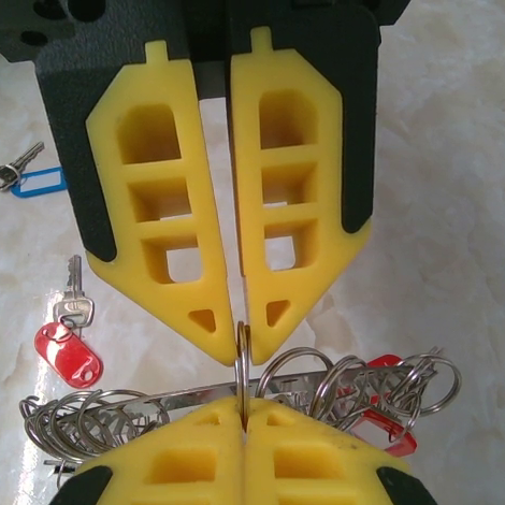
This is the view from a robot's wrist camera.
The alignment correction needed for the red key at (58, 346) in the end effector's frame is 11.4 centimetres left and 8.7 centimetres down.
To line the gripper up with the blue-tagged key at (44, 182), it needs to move 15.0 centimetres left.
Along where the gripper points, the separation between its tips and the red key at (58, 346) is 14.2 centimetres.
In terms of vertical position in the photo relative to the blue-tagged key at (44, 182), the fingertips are further down.
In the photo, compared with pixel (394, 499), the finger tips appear higher.
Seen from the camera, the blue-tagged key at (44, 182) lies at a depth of 31.7 centimetres.
